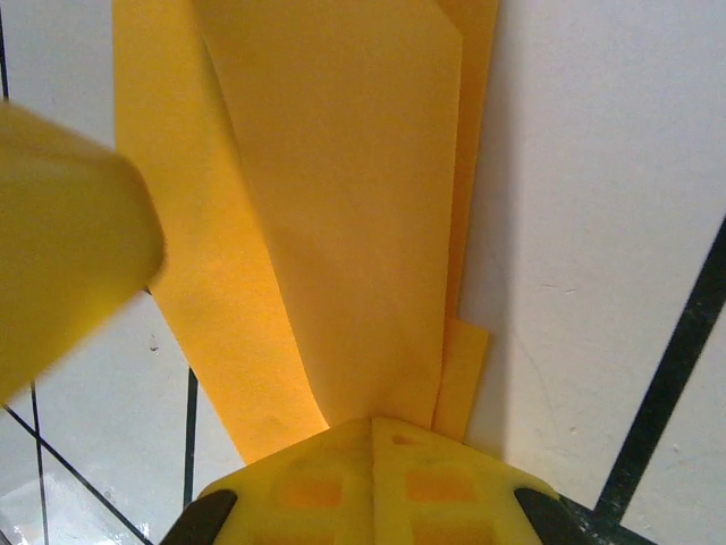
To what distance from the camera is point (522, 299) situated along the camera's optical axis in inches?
2.84

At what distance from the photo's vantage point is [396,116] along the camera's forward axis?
7.3 cm

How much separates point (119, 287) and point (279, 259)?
41 millimetres

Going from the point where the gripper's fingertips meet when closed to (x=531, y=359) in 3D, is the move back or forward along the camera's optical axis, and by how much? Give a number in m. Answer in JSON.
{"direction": "back", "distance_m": 0.020}

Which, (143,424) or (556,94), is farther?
(143,424)

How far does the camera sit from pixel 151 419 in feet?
0.463

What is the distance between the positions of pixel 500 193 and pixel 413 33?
0.028m

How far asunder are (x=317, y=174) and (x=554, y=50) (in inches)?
1.71

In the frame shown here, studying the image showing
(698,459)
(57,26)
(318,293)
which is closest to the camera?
(698,459)

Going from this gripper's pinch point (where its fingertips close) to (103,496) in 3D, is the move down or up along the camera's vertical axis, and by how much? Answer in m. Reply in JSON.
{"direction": "down", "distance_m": 0.051}

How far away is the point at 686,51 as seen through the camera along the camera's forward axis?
55 millimetres

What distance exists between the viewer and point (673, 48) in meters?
0.056

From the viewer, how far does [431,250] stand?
7.6cm

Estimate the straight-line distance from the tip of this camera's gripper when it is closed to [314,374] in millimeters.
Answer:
19

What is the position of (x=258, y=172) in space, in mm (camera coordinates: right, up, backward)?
(-22, 22, -93)

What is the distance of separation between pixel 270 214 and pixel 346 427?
1.80 inches

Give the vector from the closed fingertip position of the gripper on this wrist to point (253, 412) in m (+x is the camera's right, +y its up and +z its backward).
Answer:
(-0.029, 0.002, -0.016)

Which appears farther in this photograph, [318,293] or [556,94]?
[318,293]

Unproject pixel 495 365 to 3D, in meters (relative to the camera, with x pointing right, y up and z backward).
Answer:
(0.023, -0.015, -0.077)

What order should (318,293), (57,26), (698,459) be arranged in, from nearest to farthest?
(698,459) < (318,293) < (57,26)

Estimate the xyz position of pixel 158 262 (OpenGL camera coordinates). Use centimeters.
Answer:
(-2.8, 0.2, -6.1)

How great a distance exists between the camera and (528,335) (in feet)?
0.239

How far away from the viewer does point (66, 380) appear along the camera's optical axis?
169 millimetres

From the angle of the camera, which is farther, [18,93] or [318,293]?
[18,93]

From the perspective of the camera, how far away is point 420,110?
0.234 ft

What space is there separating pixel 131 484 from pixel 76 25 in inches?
5.77

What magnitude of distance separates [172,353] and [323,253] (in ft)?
0.220
